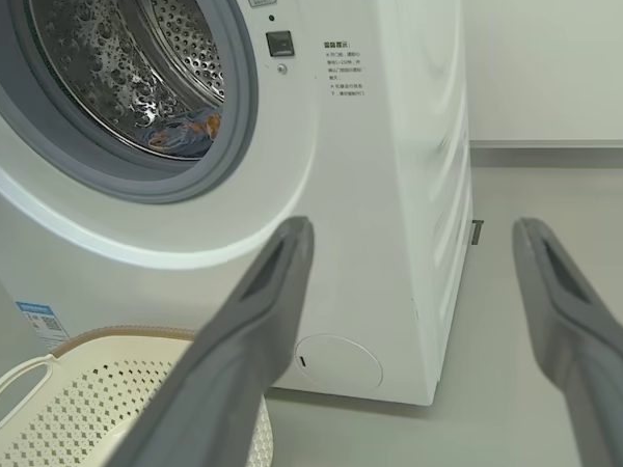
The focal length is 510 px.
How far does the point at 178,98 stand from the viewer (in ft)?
2.600

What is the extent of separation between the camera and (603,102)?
0.944 meters

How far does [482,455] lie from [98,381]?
19.22 inches

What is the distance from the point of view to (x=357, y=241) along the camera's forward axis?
0.514 meters

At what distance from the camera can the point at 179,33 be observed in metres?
0.869

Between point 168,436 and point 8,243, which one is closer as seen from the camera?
point 168,436

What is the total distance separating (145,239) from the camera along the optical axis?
0.644 metres

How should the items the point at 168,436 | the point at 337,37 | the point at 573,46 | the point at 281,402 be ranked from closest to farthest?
the point at 168,436 < the point at 337,37 < the point at 281,402 < the point at 573,46

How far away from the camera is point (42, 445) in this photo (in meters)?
0.649

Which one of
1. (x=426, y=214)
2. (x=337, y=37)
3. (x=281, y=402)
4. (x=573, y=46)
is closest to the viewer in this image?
(x=337, y=37)

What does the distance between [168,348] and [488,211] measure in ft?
2.165

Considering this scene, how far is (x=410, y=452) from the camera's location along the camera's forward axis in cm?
60.4

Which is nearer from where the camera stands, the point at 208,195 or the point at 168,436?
the point at 168,436

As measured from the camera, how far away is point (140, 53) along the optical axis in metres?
0.851

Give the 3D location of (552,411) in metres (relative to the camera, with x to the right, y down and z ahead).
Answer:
(0.298, 0.223, 0.602)

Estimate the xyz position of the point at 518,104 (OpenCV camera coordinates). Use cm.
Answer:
(42.5, -26.8, 100.6)

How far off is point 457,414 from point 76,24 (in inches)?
29.21

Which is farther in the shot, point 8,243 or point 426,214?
point 8,243

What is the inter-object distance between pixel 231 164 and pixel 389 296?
212 mm

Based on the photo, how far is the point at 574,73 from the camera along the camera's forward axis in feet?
3.060

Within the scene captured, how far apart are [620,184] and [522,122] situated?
0.248m

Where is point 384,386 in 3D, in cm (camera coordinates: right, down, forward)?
(9.0, 18.9, 63.0)

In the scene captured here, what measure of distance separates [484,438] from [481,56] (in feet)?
2.376
